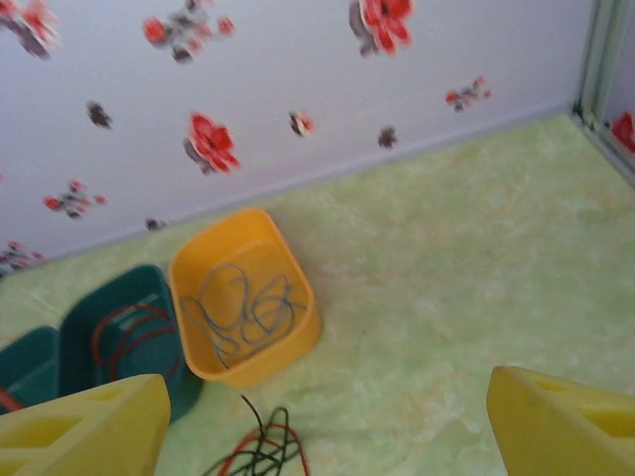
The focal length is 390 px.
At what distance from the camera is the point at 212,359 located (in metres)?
0.480

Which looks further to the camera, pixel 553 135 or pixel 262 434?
pixel 553 135

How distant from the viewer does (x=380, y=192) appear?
604 mm

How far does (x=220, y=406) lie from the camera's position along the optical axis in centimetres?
45.9

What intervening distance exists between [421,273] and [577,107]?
0.397 m

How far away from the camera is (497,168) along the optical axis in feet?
1.834

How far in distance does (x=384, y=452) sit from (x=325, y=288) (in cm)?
21.3

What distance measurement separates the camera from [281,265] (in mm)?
566

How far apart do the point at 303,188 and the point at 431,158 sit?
21.9cm

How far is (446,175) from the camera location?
58.3cm

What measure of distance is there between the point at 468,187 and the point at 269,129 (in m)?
0.325

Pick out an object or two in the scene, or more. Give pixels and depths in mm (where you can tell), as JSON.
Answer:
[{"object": "teal tray", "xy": [149, 288], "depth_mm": 592}, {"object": "red cable", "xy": [124, 333]}, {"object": "orange tray", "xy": [298, 333], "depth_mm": 416}]

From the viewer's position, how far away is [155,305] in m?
0.594

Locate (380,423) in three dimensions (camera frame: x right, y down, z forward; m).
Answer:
(0.061, 0.188, 0.390)

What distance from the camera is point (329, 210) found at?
616 mm

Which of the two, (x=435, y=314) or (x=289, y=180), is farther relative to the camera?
(x=289, y=180)

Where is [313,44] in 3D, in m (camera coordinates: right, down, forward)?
(-0.010, -0.273, 0.539)

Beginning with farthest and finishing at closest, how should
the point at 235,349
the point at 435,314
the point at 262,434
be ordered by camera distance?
the point at 235,349
the point at 435,314
the point at 262,434
